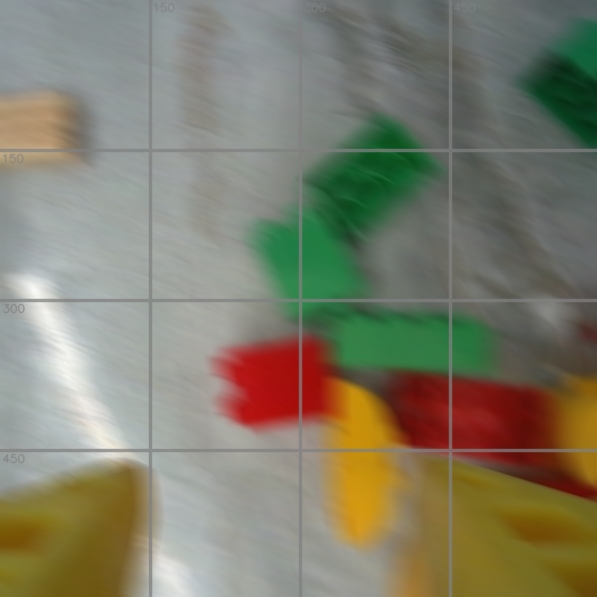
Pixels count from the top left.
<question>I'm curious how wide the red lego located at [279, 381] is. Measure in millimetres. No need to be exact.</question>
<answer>39</answer>
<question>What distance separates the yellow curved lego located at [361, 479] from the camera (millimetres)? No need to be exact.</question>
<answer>188</answer>
